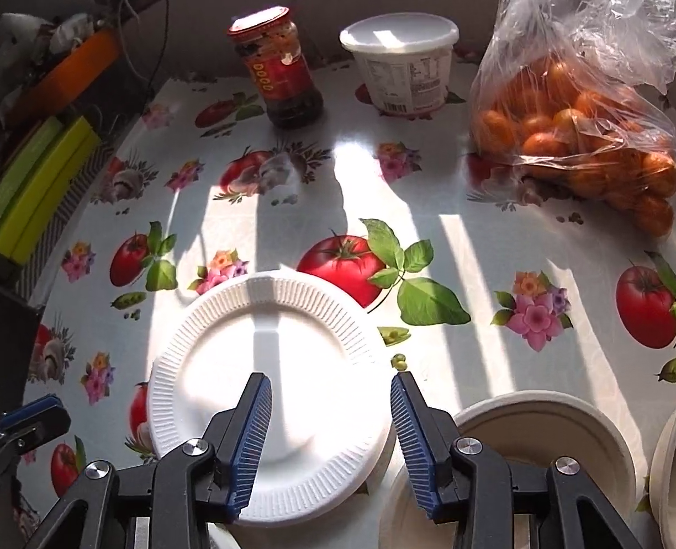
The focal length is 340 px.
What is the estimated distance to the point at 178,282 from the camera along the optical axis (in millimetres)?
291

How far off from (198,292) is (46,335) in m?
0.26

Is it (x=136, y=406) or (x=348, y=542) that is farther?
(x=136, y=406)

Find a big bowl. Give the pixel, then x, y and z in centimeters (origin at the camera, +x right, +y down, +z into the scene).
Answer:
(549,434), at (11.1, 8.1, 13.7)

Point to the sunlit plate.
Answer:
(280, 405)

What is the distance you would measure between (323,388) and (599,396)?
18.7cm

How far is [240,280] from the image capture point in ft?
0.82

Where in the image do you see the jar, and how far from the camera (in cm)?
[282, 68], 29.3 cm

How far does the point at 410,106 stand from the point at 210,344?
11.55 inches

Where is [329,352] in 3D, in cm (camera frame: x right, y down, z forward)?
(-0.5, 5.2, 22.3)

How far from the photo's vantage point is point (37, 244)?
15.36 inches

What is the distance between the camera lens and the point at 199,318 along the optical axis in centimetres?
24.4

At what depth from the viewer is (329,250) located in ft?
0.87

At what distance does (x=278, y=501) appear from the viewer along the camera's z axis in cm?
17.0

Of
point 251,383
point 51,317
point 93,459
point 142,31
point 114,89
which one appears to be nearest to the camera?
point 251,383

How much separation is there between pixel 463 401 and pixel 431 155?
0.21 m

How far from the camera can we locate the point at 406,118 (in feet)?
1.07

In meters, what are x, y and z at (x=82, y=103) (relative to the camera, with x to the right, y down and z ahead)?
(-0.463, -0.324, 0.431)

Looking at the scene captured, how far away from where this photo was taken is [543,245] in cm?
22.1

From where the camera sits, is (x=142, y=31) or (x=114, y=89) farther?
(x=114, y=89)
